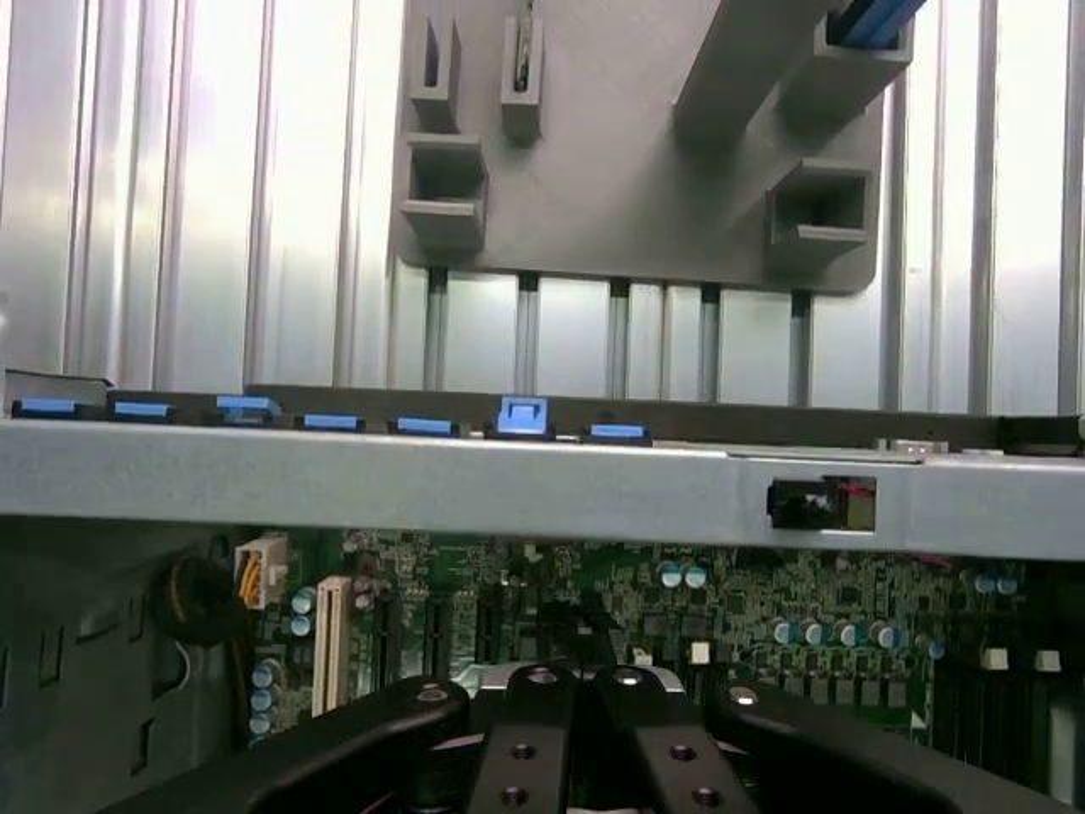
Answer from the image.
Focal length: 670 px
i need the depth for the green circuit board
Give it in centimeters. approximately 26.6 cm
